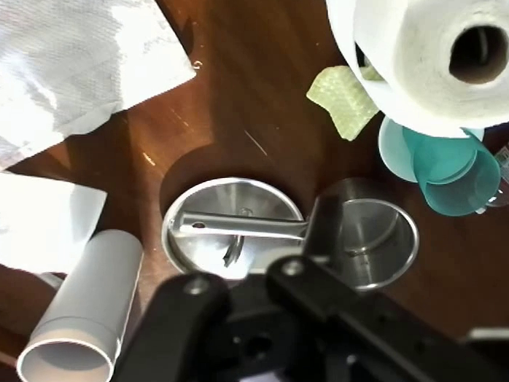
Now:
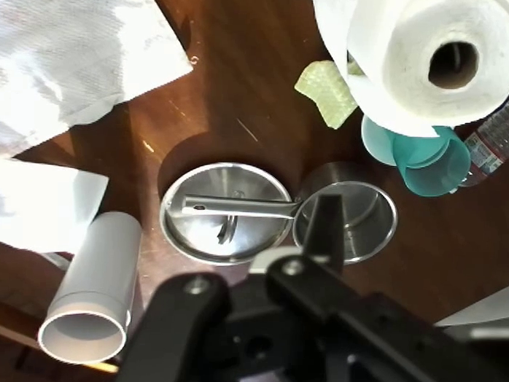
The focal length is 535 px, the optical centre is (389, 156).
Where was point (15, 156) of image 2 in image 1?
[8, 168]
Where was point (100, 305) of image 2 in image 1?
[88, 333]
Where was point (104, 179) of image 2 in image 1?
[102, 195]
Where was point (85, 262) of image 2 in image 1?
[77, 284]
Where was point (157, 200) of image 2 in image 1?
[159, 217]
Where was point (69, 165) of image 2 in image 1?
[65, 178]
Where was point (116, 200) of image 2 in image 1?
[115, 217]
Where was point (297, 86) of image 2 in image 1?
[309, 94]
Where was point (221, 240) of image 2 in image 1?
[226, 263]
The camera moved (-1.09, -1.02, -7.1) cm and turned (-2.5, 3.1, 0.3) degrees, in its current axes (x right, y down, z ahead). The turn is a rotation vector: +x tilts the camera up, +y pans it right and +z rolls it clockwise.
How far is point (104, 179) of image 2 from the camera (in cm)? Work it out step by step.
Match in image 1: (102, 195)
Lens distortion: small
Without the rotation = (102, 195) rotated by (2.5, -3.1, -0.3) degrees = (64, 174)
Disparity in x = 64 - 104 = -40 px
Pixels from centre = 64 - 389 = -325 px
Depth = (focal length * move right - pixels from centre * move ahead) / disparity = (535 * (-1.09) - (-325) * (-7.1)) / (-40) = (-583.15 - 2307.5) / (-40) = -2890.65 / (-40) = 72.3 cm
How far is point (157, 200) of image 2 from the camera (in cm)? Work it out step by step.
Match in image 1: (159, 217)
Lens distortion: small
Without the rotation = (159, 217) rotated by (2.5, -3.1, -0.3) degrees = (125, 196)
Disparity in x = 125 - 157 = -32 px
Pixels from centre = 125 - 389 = -264 px
Depth = (focal length * move right - pixels from centre * move ahead) / disparity = (535 * (-1.09) - (-264) * (-7.1)) / (-32) = (-583.15 - 1874.4) / (-32) = -2457.55 / (-32) = 76.8 cm
